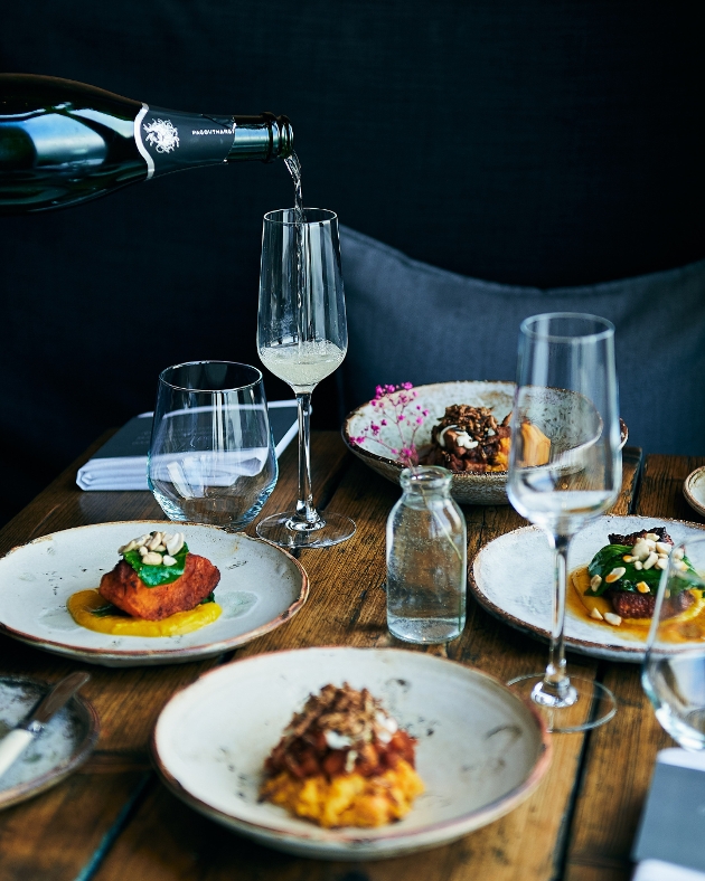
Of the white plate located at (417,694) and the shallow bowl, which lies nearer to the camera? the white plate
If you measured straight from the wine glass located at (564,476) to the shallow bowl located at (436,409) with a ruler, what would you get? about 504 mm
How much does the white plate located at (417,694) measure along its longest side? about 201 mm
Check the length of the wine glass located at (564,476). about 212 mm
